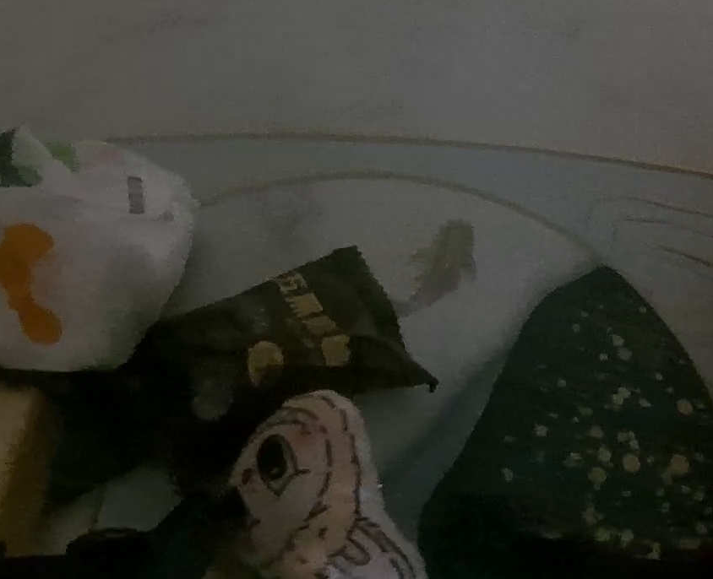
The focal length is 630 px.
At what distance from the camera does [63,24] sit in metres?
0.321

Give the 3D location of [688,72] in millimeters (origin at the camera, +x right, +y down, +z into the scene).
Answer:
(170, -116, 278)

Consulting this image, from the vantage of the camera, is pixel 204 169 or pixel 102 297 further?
pixel 204 169

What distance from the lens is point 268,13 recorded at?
12.04 inches

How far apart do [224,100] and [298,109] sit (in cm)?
3.5

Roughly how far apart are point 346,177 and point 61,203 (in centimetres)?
10.9

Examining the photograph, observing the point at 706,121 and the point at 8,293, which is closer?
the point at 8,293

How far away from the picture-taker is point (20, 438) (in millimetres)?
155

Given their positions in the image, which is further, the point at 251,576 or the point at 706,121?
the point at 706,121

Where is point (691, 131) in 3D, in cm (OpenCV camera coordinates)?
(15.2, -7.6, 25.2)

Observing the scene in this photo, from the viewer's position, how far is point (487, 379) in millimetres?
188

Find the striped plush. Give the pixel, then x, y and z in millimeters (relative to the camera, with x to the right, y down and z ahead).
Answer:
(307, 481), at (-10, 40, 127)

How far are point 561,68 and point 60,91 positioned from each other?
244mm

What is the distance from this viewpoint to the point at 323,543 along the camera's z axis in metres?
0.121

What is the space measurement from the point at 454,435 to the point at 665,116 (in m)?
0.185

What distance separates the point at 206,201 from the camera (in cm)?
23.3

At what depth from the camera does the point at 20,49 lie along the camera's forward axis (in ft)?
1.022

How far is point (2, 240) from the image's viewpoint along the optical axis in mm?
158
